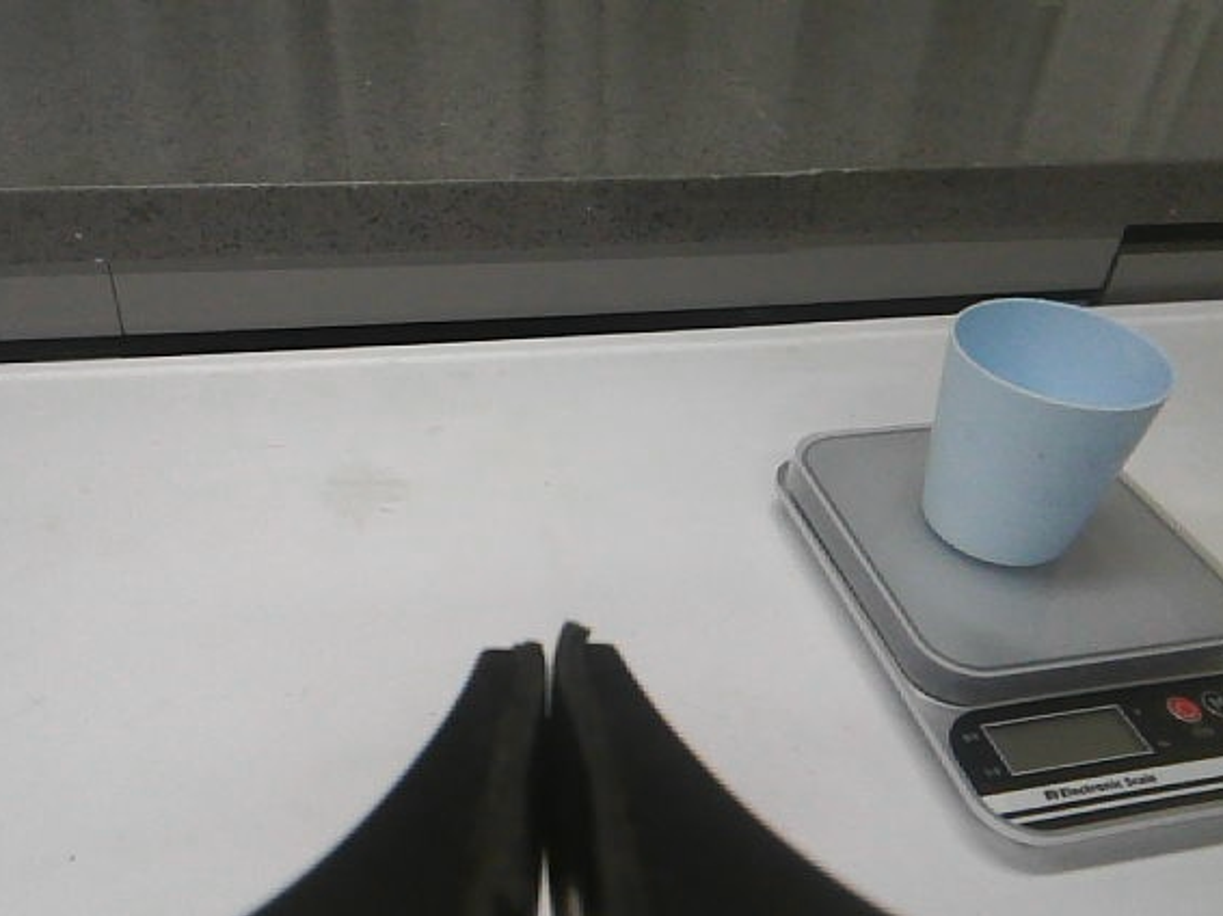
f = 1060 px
Ignoring the half of the frame that the scale at column 1070, row 681 is in, which half remains to look at, left or right?

left

Rotate the picture 90 degrees anticlockwise: which edge, bottom or top, is the cup at column 1074, row 372 now closer to?

top

